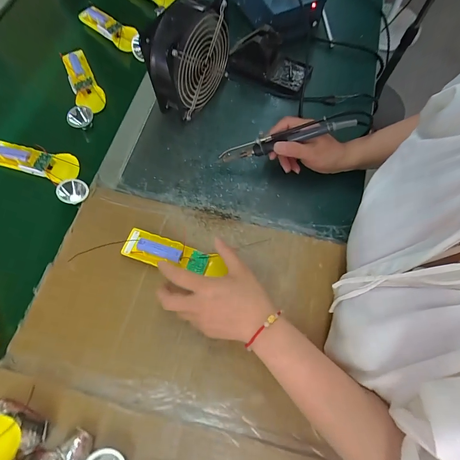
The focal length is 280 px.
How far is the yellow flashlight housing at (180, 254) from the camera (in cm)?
38.9
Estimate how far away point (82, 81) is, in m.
0.493
